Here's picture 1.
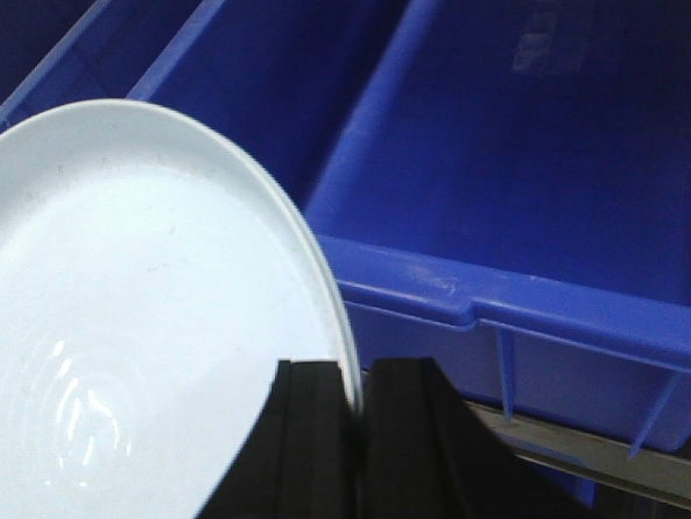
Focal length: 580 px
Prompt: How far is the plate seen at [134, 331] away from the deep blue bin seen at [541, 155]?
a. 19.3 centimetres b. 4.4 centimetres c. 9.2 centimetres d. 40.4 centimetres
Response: d.

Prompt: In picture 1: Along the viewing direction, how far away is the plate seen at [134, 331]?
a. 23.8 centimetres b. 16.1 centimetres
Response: b.

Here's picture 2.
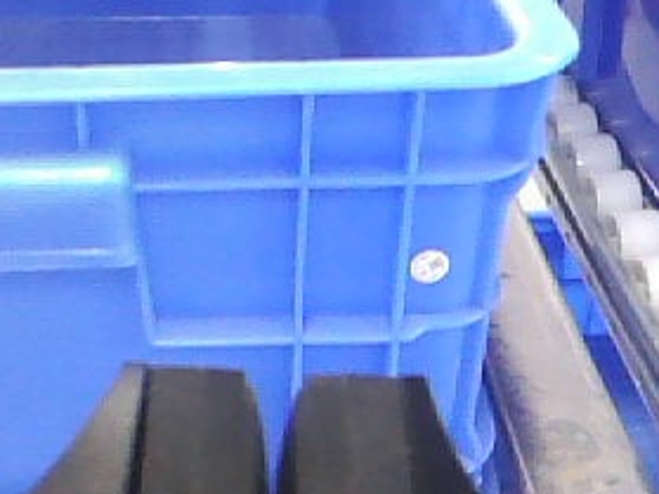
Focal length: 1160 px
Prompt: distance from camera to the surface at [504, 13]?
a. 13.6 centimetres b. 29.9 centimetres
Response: b.

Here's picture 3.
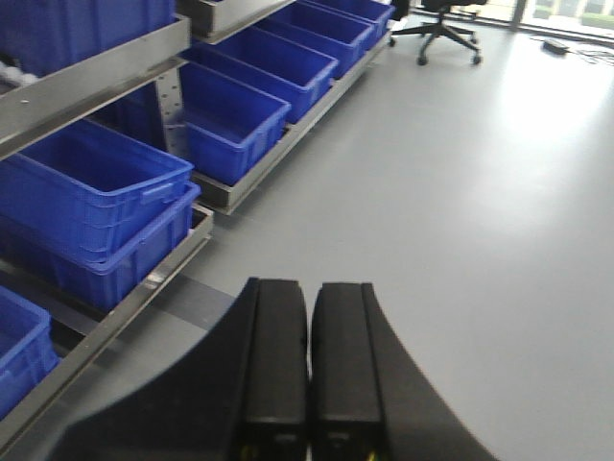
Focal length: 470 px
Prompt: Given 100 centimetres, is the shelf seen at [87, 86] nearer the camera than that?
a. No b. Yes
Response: b.

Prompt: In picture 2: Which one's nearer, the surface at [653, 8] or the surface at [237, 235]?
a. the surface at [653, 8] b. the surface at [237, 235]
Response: b.

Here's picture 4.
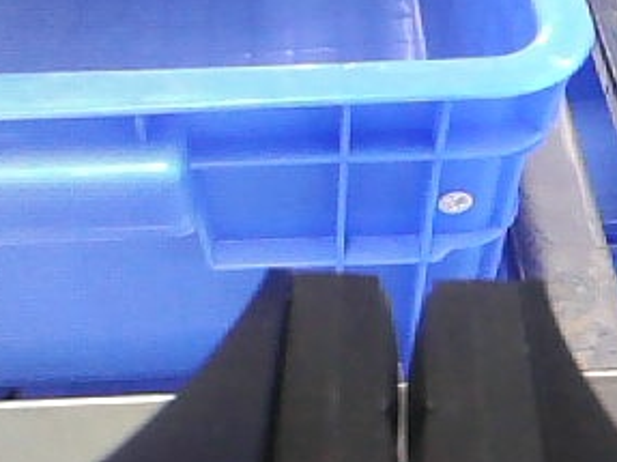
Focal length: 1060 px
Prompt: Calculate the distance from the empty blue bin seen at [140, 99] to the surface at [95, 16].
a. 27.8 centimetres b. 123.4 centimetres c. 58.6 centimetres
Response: a.

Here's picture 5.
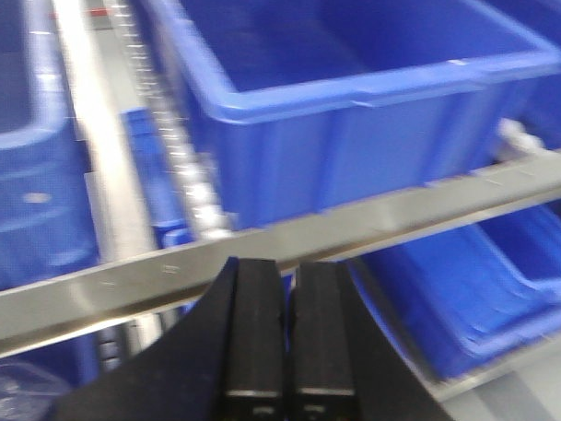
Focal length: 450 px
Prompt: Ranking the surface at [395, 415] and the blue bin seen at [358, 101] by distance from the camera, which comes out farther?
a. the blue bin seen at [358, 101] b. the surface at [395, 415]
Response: a.

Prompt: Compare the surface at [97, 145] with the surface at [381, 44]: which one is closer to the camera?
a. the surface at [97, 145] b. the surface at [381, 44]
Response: a.

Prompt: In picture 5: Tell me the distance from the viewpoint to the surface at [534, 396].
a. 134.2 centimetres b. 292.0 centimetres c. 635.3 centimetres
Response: a.

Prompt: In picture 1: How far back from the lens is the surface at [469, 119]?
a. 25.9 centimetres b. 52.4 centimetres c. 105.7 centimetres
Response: b.

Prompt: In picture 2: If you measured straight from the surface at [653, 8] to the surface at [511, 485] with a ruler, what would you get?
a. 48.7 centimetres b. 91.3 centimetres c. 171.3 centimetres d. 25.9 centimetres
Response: d.

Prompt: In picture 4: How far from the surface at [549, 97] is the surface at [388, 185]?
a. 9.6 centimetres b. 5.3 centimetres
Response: b.

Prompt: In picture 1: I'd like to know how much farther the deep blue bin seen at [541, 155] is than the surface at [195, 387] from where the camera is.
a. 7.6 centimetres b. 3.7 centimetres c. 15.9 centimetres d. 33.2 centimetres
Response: d.

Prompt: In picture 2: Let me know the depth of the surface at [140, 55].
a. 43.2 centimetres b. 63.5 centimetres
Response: b.

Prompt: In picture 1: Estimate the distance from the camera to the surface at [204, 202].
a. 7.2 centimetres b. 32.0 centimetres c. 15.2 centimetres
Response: c.

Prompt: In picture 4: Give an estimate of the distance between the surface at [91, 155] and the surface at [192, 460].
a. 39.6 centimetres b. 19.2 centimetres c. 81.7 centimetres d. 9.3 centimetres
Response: b.

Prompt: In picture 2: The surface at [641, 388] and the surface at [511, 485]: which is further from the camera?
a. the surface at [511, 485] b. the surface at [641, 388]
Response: b.

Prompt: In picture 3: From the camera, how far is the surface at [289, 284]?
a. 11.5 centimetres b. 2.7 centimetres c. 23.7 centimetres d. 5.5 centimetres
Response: a.

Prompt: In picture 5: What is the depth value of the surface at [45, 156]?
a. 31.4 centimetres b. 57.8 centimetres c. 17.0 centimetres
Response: a.

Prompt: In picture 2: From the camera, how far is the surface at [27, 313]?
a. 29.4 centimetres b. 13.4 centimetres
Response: a.

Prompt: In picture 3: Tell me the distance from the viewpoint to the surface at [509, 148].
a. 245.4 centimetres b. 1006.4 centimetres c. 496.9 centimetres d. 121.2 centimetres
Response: a.

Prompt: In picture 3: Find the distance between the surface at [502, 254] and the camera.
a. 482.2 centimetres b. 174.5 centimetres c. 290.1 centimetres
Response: b.

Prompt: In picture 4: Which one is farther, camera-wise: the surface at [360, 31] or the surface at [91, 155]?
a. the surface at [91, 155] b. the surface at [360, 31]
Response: b.

